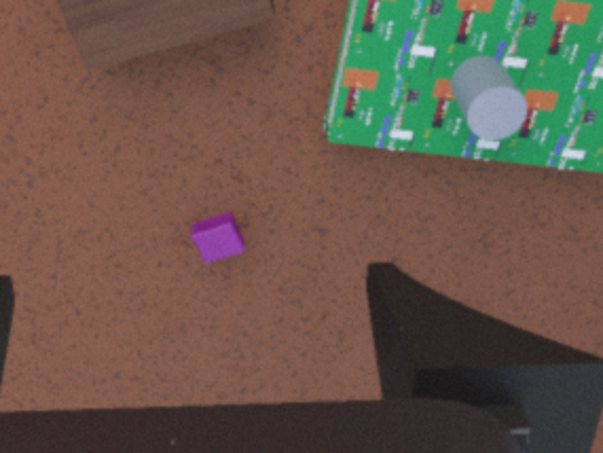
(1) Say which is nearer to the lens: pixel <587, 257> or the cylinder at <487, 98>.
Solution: the cylinder at <487, 98>
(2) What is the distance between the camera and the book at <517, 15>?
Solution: 47.3 cm
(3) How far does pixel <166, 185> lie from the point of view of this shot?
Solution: 54.5 cm
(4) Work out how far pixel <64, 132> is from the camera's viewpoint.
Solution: 51.9 cm
